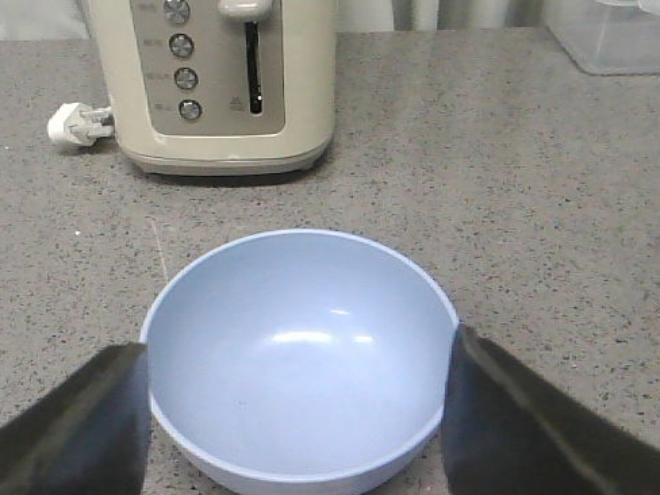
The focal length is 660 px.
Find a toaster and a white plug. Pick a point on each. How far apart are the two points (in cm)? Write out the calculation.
Toaster: at (215, 29), depth ~ 37.1 cm
White plug: at (76, 123), depth ~ 47.1 cm
Offset in the image plane ~ 11.7 cm
Depth offset = 47.1 - 37.1 = 10.0 cm
Straight-line distance = sqrt(offset in the image plane**2 + depth offset**2) = sqrt(11.7**2 + 10.0**2) = 15.4 cm
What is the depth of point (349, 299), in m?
0.336
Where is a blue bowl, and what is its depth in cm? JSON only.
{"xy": [299, 344], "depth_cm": 33.6}
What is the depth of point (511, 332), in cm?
34.8
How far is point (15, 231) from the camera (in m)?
0.419
